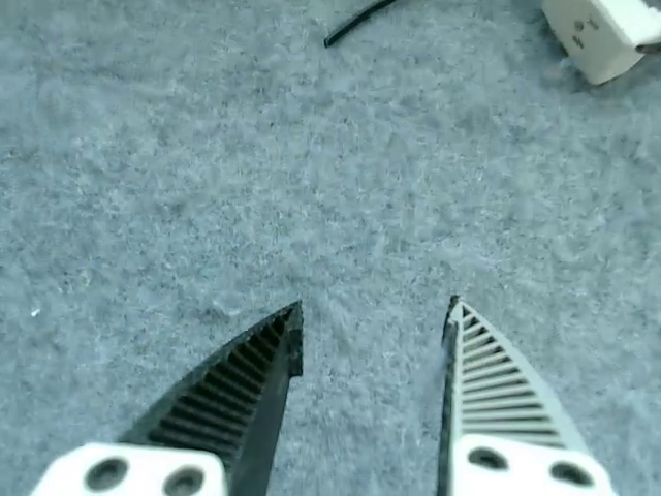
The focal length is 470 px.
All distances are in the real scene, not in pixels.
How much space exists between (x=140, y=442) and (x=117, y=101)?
155 millimetres

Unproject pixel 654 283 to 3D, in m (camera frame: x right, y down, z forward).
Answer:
(0.121, 0.013, 0.174)

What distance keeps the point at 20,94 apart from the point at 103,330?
10.6 centimetres

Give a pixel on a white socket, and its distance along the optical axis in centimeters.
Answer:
(599, 35), 19.0 centimeters

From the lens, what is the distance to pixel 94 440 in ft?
0.507

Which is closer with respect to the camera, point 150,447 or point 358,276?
point 150,447

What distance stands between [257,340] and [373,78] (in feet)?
0.434

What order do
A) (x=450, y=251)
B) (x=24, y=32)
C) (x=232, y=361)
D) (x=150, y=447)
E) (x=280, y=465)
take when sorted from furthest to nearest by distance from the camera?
1. (x=24, y=32)
2. (x=450, y=251)
3. (x=280, y=465)
4. (x=232, y=361)
5. (x=150, y=447)

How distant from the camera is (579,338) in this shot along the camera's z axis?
0.550 feet

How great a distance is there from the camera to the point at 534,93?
197 millimetres

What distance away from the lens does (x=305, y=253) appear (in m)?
0.174

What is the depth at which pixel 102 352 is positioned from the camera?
162 millimetres

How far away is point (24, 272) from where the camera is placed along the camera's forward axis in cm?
17.0

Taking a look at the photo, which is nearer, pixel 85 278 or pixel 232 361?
pixel 232 361

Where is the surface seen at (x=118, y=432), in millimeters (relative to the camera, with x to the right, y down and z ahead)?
(-70, 61, 156)

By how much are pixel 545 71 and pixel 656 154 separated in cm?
5.6

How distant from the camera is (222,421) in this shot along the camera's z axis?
0.086 metres

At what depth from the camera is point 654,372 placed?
165 mm
